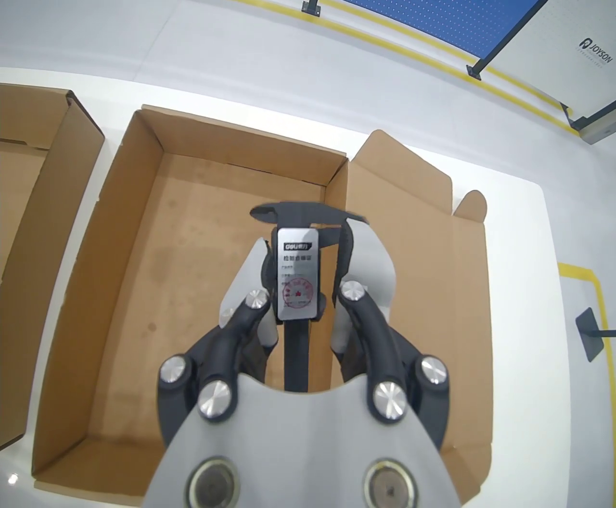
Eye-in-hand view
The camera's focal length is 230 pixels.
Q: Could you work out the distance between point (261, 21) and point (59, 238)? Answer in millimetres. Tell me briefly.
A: That's roughly 1880 millimetres.
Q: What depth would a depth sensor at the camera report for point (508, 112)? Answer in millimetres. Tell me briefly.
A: It's about 1815 millimetres away.
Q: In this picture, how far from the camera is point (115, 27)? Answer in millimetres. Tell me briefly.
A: Maybe 1162 millimetres.
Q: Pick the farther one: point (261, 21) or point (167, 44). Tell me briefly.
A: Point (261, 21) is the more distant one.
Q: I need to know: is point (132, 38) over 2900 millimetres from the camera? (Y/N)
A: N
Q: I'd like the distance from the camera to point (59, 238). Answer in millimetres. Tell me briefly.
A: 209 millimetres or so.
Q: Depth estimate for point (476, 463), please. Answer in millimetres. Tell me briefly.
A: That's 260 millimetres.
